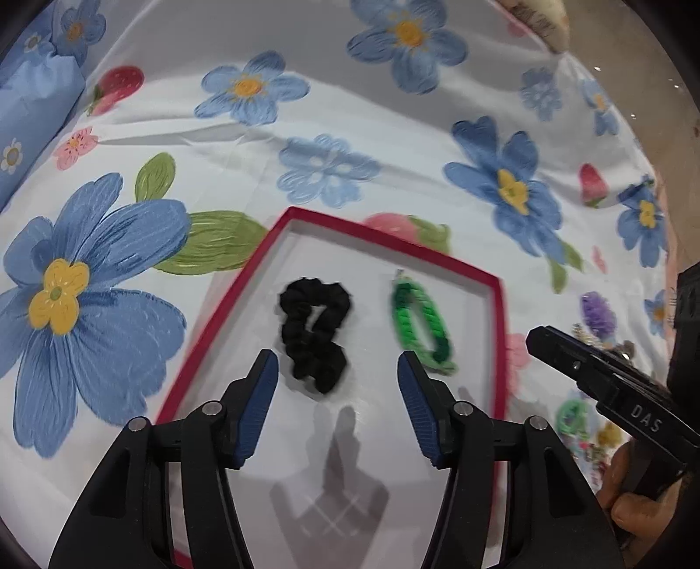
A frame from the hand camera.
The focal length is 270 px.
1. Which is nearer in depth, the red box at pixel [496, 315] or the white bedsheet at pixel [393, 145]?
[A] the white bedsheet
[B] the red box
[B]
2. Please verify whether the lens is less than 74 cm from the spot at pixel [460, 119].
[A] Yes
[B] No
[A]
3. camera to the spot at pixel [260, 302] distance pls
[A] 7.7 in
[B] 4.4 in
[A]
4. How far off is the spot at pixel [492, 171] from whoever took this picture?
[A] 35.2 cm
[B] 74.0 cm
[A]
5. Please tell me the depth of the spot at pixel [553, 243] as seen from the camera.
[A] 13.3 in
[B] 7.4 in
[A]
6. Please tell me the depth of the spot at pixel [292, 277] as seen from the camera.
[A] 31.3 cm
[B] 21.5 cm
[B]
